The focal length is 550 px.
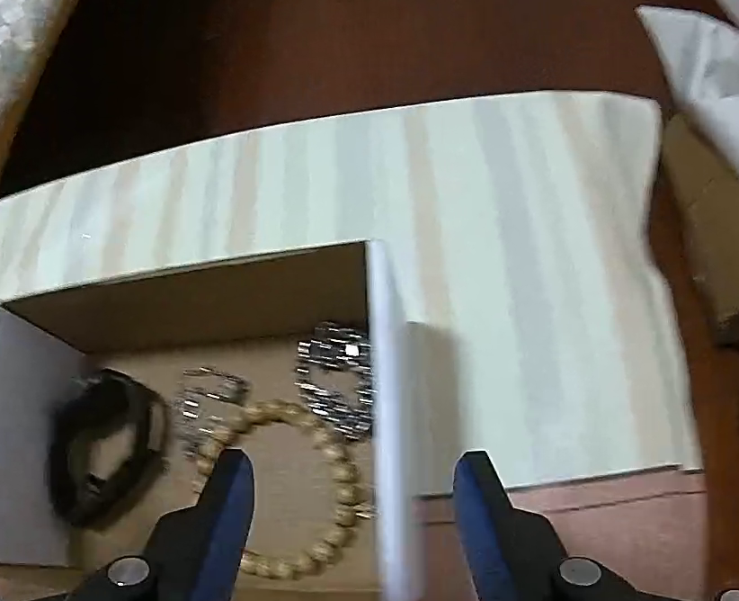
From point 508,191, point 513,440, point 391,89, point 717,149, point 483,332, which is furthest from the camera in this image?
point 391,89

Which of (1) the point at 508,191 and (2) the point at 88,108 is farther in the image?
(2) the point at 88,108

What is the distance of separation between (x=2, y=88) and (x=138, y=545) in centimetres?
53.5

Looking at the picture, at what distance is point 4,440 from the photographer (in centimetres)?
20.1

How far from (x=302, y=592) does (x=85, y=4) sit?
1716 mm

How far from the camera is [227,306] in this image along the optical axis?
224mm

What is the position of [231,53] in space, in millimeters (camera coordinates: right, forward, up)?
(-284, 1053, 518)

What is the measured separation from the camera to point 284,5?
1097 mm

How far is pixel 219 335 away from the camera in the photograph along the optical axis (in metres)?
0.250

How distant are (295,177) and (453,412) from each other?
0.151 m

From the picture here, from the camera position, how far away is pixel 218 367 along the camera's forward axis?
0.253 meters

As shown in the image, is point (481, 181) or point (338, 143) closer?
point (481, 181)

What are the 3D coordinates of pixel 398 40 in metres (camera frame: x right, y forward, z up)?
(0.058, 0.975, 0.494)

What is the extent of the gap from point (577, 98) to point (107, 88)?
1.140m

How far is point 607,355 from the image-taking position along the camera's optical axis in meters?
0.223

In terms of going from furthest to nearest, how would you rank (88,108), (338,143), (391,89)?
1. (88,108)
2. (391,89)
3. (338,143)

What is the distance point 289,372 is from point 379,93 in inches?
30.91

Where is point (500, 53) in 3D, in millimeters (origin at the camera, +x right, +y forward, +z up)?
(239, 918, 449)

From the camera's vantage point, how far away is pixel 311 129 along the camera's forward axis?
306 millimetres

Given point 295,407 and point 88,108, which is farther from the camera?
point 88,108

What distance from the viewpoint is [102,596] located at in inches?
2.54

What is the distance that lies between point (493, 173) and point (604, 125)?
7.9 centimetres

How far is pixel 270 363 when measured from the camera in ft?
0.817
